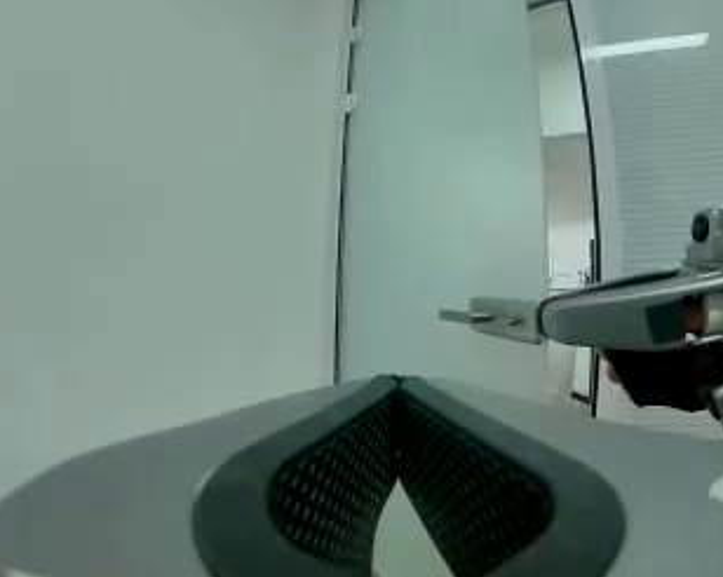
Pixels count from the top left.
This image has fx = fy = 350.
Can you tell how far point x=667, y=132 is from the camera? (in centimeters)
Looks like 66.5 centimeters.

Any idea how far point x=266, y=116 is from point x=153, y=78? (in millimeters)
Around 434 millimeters.

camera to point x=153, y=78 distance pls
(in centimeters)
About 83.7 centimeters.

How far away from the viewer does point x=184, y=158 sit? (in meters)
Approximately 0.967 meters.

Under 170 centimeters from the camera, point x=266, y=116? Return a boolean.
true

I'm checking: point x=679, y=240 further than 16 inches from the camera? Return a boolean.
true

